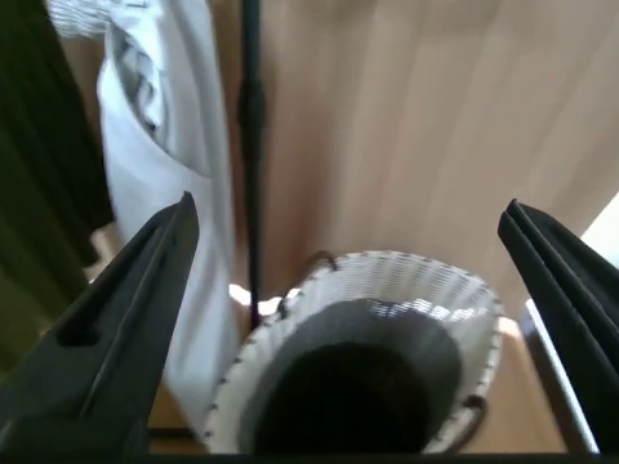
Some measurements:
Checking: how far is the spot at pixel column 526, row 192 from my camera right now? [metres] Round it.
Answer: The depth is 0.90 metres.
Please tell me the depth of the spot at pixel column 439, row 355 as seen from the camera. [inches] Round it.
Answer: Somewhere near 33 inches.
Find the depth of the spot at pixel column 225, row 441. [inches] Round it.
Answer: 24 inches, roughly.
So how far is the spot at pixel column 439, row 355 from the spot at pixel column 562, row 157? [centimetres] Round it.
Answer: About 47 centimetres, straight-line.
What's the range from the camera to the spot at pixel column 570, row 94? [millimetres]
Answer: Around 749 millimetres.
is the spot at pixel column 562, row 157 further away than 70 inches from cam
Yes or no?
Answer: No
